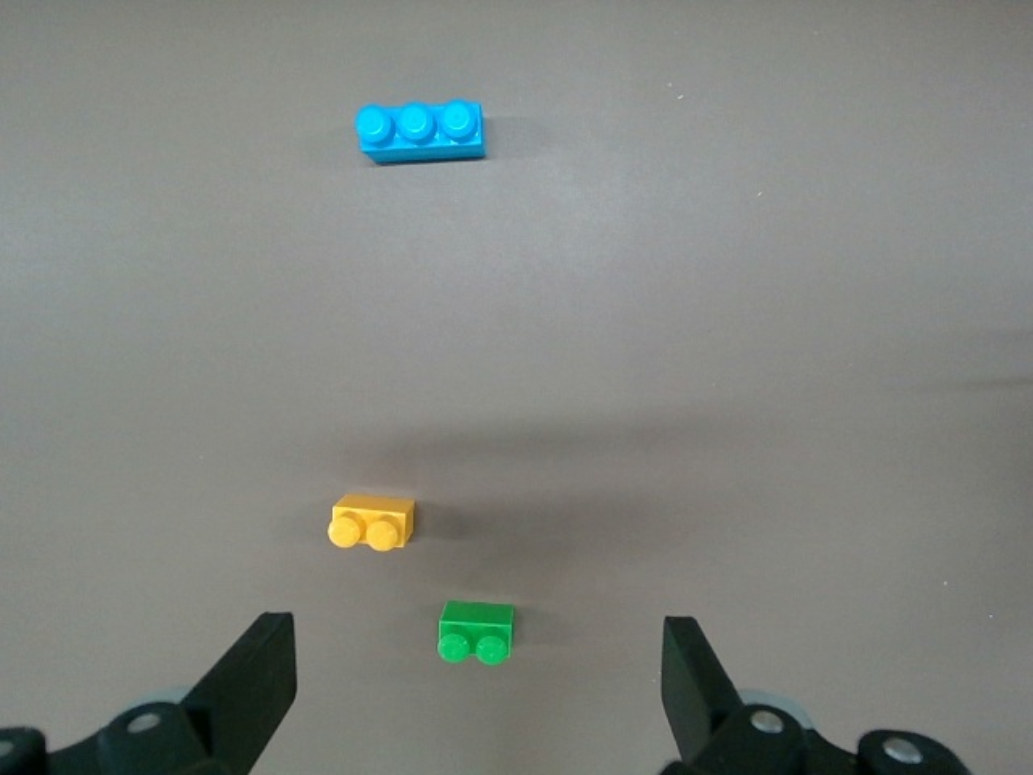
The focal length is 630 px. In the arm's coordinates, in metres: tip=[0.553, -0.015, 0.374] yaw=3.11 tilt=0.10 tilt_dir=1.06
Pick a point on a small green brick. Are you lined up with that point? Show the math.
Small green brick: at (472, 628)
Spot straight below the gripper: (529, 390)
Gap right in the image ~ -0.051 m
Gap up in the image ~ -0.198 m
Image right, in the arm's axes = (cos(yaw), sin(yaw)) = (cos(3.11), sin(3.11)) = (-1.000, 0.032)
Image up, in the arm's axes = (-sin(yaw), cos(yaw)) = (-0.032, -1.000)
Move = gap right * image right + gap up * image up = -0.051 * (-1.000, 0.032) + (-0.198) * (-0.032, -1.000) = (0.057, 0.196) m
Target = tip + move = (0.553, -0.015) + (0.057, 0.196) = (0.610, 0.181) m
Length of the move = sqrt(0.057**2 + 0.196**2) = 0.204 m
Lined up (within 0.02 m)? 0.204 >= 0.02, so no
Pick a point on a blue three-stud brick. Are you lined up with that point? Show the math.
Blue three-stud brick: at (410, 133)
Spot straight below the gripper: (529, 390)
Gap right in the image ~ -0.082 m
Gap up in the image ~ 0.202 m
Image right, in the arm's axes = (cos(yaw), sin(yaw)) = (cos(3.11), sin(3.11)) = (-1.000, 0.032)
Image up, in the arm's axes = (-sin(yaw), cos(yaw)) = (-0.032, -1.000)
Move = gap right * image right + gap up * image up = -0.082 * (-1.000, 0.032) + 0.202 * (-0.032, -1.000) = (0.076, -0.205) m
Target = tip + move = (0.553, -0.015) + (0.076, -0.205) = (0.629, -0.220) m
Length of the move = sqrt(0.076**2 + (-0.205)**2) = 0.219 m
Lined up (within 0.02 m)? 0.219 >= 0.02, so no
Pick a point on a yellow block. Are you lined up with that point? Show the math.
Yellow block: at (375, 520)
Spot straight below the gripper: (529, 390)
Gap right in the image ~ -0.128 m
Gap up in the image ~ -0.099 m
Image right, in the arm's axes = (cos(yaw), sin(yaw)) = (cos(3.11), sin(3.11)) = (-1.000, 0.032)
Image up, in the arm's axes = (-sin(yaw), cos(yaw)) = (-0.032, -1.000)
Move = gap right * image right + gap up * image up = -0.128 * (-1.000, 0.032) + (-0.099) * (-0.032, -1.000) = (0.131, 0.095) m
Target = tip + move = (0.553, -0.015) + (0.131, 0.095) = (0.684, 0.080) m
Length of the move = sqrt(0.131**2 + 0.095**2) = 0.162 m
Lined up (within 0.02 m)? 0.162 >= 0.02, so no
